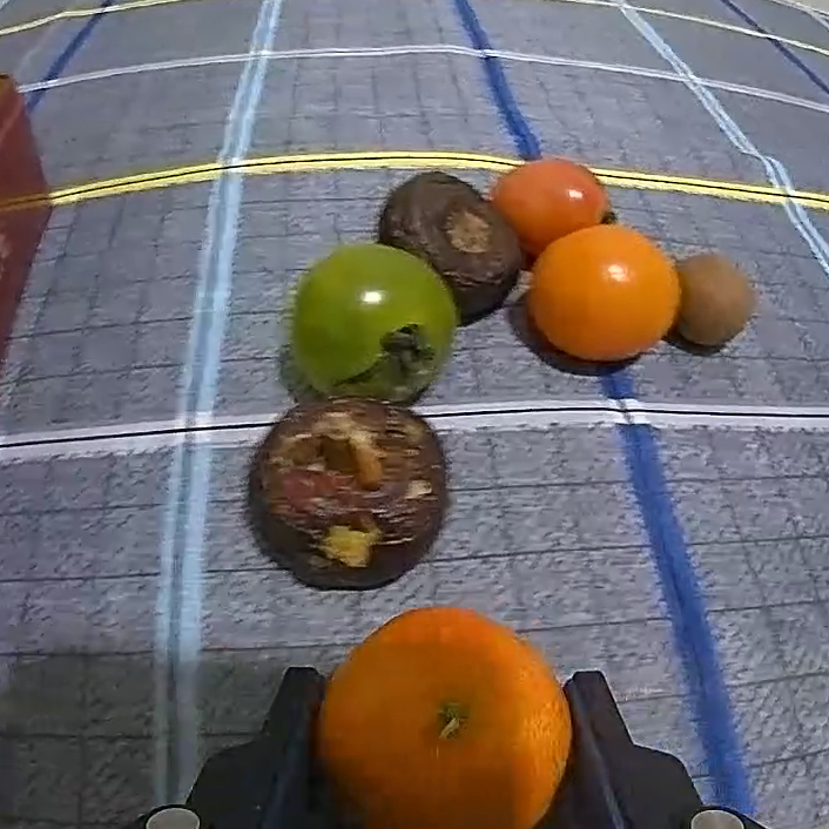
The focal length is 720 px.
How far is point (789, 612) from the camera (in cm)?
14.6
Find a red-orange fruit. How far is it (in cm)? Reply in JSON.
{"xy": [548, 204], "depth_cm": 18.0}
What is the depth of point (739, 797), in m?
0.124
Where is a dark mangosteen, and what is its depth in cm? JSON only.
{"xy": [348, 490], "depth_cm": 12.9}
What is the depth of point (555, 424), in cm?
16.9
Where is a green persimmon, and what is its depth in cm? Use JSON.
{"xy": [375, 318], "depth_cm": 14.3}
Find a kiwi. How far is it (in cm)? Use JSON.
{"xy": [713, 297], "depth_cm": 17.4}
